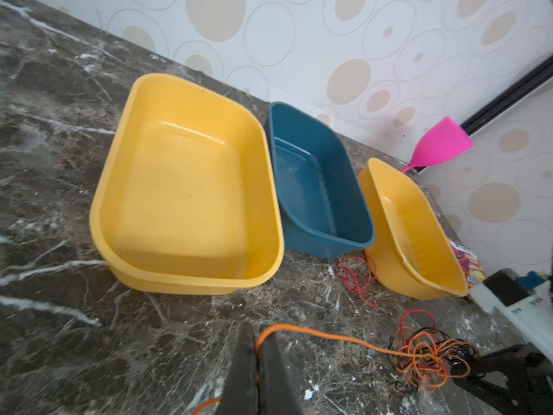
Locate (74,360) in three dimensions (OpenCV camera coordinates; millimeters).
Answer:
(-147, 104, 156)

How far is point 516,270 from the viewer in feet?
2.09

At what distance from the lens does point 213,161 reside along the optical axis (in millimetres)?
326

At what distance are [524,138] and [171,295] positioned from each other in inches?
35.33

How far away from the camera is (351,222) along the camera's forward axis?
1.213ft

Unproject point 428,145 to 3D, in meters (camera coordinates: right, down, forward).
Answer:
(0.349, -0.134, 0.574)

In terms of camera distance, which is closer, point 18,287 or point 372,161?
point 18,287

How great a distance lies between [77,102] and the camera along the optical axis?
0.26 meters

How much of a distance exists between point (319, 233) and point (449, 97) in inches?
25.76

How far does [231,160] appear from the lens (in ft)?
1.14

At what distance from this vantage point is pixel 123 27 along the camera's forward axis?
38.9cm

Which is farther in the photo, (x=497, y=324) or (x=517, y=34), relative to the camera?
(x=517, y=34)

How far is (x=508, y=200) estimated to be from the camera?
2.192ft

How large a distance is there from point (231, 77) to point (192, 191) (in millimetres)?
333

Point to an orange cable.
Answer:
(322, 335)

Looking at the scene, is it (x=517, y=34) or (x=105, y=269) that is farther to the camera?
(x=517, y=34)

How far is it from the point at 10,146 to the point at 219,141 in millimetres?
227

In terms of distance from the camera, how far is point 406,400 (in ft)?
0.99
